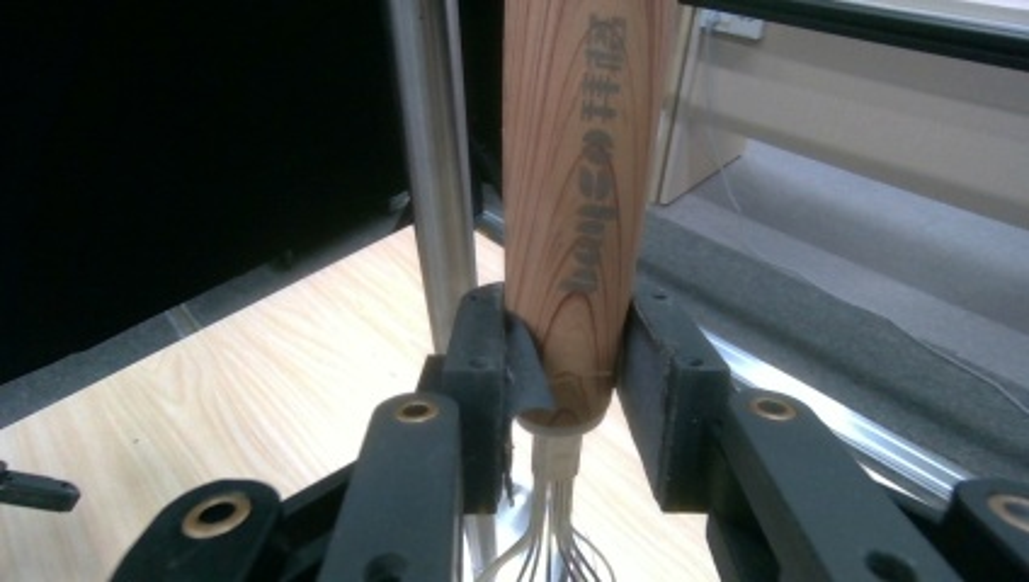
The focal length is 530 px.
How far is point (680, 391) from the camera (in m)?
0.075
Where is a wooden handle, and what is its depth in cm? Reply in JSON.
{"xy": [583, 44], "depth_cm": 7.4}
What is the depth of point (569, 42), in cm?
7.5
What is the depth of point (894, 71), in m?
1.095
